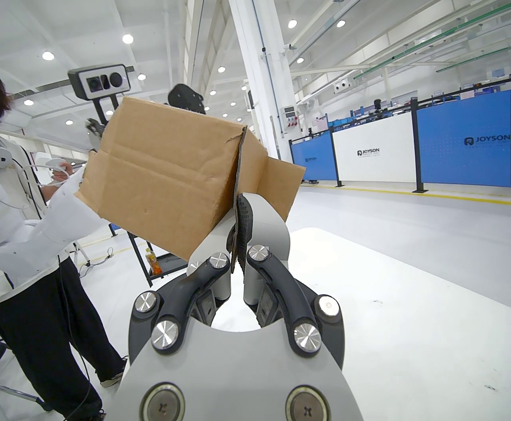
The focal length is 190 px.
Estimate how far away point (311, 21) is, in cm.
354.8
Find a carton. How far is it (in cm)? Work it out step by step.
Location: (167, 171)
Edges: (158, 246), (222, 120)
Apparent span = sqrt((222 - 158)**2 + (246 - 120)**2) = 141 px
Actual span ~ 8.5 cm
Distance from the camera = focal length * actual span / apparent span = 190 * 8.5 / 141 = 11.5 cm
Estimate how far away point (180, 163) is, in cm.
11.5
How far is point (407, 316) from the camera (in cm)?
28.7
